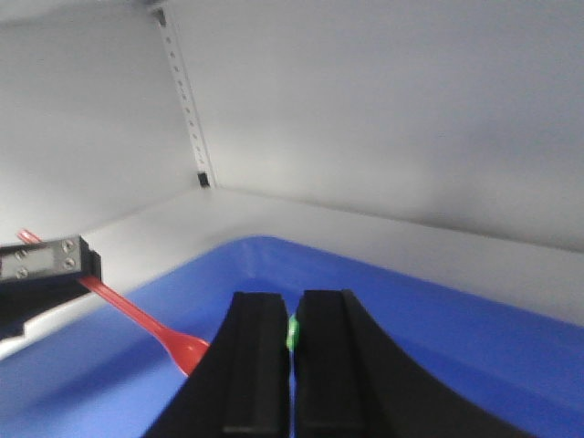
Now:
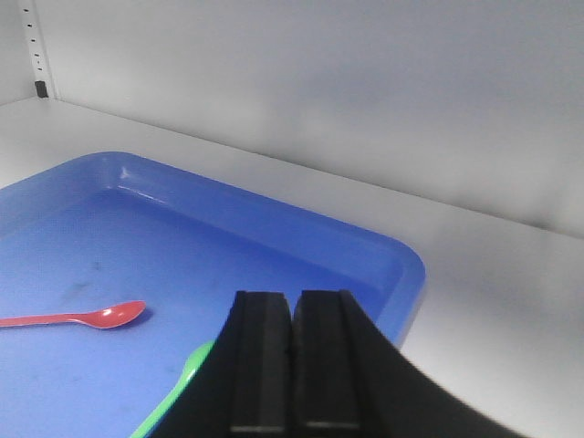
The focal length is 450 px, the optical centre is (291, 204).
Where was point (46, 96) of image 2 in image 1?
[207, 186]
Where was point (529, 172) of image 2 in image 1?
out of view
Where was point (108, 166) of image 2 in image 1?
[248, 252]
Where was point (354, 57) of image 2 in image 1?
[539, 89]
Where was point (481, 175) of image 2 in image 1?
out of view
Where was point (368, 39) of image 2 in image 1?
[557, 64]
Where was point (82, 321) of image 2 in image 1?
out of view
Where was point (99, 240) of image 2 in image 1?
hidden
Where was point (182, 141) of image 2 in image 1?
[331, 218]
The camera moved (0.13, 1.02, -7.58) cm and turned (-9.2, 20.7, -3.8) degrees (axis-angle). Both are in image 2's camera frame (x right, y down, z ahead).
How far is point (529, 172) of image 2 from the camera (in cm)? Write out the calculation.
Match in image 1: out of view, so can't triangulate
Depth ≈ 39.9 cm
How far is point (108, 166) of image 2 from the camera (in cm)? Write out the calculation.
Match in image 1: (248, 252)
Lens distortion: small
With the camera's turn undone = (248, 252) rotated by (9.2, -20.7, 3.8) degrees = (69, 171)
Shift in x = 69 − 108 = -39 px
Pixels from centre = 69 − 291 = -222 px
Depth = (focal length × move right − pixels from centre × move ahead) ÷ shift = (450 × 0.13 − (-222) × (-7.58)) ÷ (-39) = (58.5 − 1682.76) ÷ (-39) = -1624.26 ÷ (-39) = 41.6 cm
